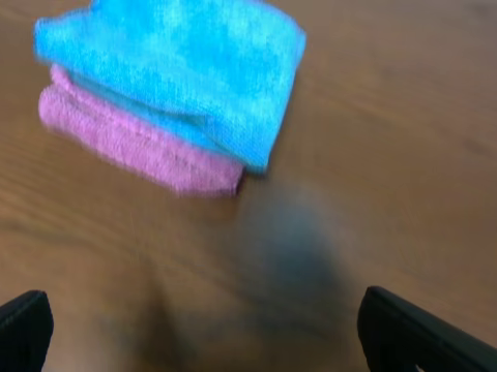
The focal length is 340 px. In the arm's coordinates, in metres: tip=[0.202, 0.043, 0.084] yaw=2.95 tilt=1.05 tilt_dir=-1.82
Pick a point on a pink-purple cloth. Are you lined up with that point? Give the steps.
Pink-purple cloth: at (198, 172)
Going straight down, the gripper lands at: (178, 353)
Offset right in the picture ~ 0.007 m
Offset up in the picture ~ 0.103 m
Picture right, in the arm's axes = (cos(yaw), sin(yaw)) = (cos(2.95), sin(2.95)) = (-0.982, 0.190)
Picture up, in the arm's axes = (-sin(yaw), cos(yaw)) = (-0.190, -0.982)
Move = offset right * picture right + offset up * picture up = 0.007 * (-0.982, 0.190) + 0.103 * (-0.190, -0.982) = (-0.026, -0.100) m
Target = tip + move = (0.202, 0.043) + (-0.026, -0.100) = (0.176, -0.057) m
Distance to move = sqrt((-0.026)**2 + (-0.100)**2) = 0.103 m
Lined up (within 0.02 m)? 0.103 >= 0.02, so no
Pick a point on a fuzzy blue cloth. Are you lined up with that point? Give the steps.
Fuzzy blue cloth: at (191, 61)
Going straight down, the gripper lands at: (178, 353)
Offset right in the picture ~ -0.001 m
Offset up in the picture ~ 0.164 m
Picture right, in the arm's axes = (cos(yaw), sin(yaw)) = (cos(2.95), sin(2.95)) = (-0.982, 0.190)
Picture up, in the arm's axes = (-sin(yaw), cos(yaw)) = (-0.190, -0.982)
Move = offset right * picture right + offset up * picture up = -0.001 * (-0.982, 0.190) + 0.164 * (-0.190, -0.982) = (-0.030, -0.161) m
Target = tip + move = (0.202, 0.043) + (-0.030, -0.161) = (0.172, -0.118) m
Distance to move = sqrt((-0.030)**2 + (-0.161)**2) = 0.164 m
Lined up (within 0.02 m)? 0.164 >= 0.02, so no
